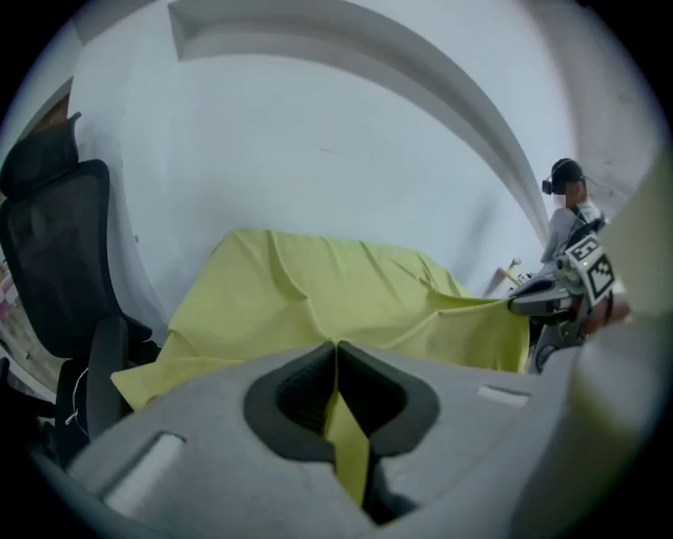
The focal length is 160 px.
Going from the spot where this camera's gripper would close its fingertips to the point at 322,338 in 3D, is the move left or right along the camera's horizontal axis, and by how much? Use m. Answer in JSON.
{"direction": "left", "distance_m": 0.031}

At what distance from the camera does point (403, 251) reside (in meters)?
0.65

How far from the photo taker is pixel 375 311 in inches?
12.28

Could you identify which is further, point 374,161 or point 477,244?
point 477,244

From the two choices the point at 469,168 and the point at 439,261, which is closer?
the point at 469,168

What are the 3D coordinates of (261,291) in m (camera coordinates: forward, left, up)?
(0.277, 0.140, -0.043)

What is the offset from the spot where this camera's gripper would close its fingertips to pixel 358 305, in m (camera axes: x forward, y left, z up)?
(0.202, -0.034, -0.023)

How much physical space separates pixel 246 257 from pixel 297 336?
0.24 m

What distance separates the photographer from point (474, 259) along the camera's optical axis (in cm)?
97.6

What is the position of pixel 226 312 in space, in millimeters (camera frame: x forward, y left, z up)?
(218, 175, -70)

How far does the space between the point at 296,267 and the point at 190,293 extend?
22.2 centimetres

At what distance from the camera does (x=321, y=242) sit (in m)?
0.51

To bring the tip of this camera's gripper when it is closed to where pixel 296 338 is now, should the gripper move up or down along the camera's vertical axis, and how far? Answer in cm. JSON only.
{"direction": "down", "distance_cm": 5.1}

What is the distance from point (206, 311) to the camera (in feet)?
0.68

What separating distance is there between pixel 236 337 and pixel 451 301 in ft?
1.73

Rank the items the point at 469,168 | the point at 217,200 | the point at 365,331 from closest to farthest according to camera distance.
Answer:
the point at 365,331
the point at 217,200
the point at 469,168

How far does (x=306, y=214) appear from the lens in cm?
56.2

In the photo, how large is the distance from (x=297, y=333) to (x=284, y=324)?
24 millimetres

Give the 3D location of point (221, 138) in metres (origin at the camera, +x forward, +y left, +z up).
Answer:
(0.349, 0.364, 0.409)

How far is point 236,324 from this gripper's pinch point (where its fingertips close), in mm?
188

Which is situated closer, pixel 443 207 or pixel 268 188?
pixel 268 188

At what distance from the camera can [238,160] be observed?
405mm

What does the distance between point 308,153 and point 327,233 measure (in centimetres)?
29.6

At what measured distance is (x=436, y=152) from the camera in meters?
0.51

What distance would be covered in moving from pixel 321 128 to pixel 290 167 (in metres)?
0.16

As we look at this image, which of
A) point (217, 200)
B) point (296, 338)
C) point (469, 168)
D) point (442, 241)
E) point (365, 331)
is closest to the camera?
point (296, 338)

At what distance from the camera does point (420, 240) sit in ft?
2.47
